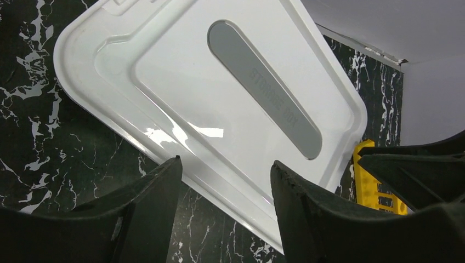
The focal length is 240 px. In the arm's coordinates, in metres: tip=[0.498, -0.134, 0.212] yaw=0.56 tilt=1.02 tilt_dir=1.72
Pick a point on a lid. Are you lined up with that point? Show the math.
Lid: at (210, 78)
Spot straight below the gripper: (197, 157)
Error right in the picture ≈ 0.010 m
Error up in the picture ≈ 0.062 m
Picture right, in the arm's axes = (cos(yaw), sin(yaw)) = (cos(0.56), sin(0.56)) = (0.847, 0.531)
Picture up, in the arm's axes = (-sin(yaw), cos(yaw)) = (-0.531, 0.847)
Move = error right × picture right + error up × picture up = 0.010 × (0.847, 0.531) + 0.062 × (-0.531, 0.847) = (-0.024, 0.058) m
Target = tip + move = (0.498, -0.134) + (-0.024, 0.058) = (0.474, -0.076) m
Distance to move = √((-0.024)² + 0.058²) = 0.063 m
Lined up (within 0.02 m)? 0.063 ≥ 0.02, so no
